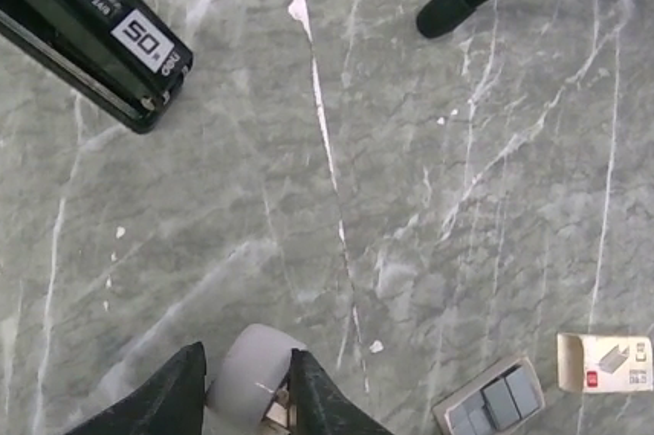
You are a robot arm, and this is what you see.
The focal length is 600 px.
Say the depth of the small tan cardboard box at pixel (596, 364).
0.316 m
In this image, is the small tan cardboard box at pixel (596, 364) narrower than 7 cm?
yes
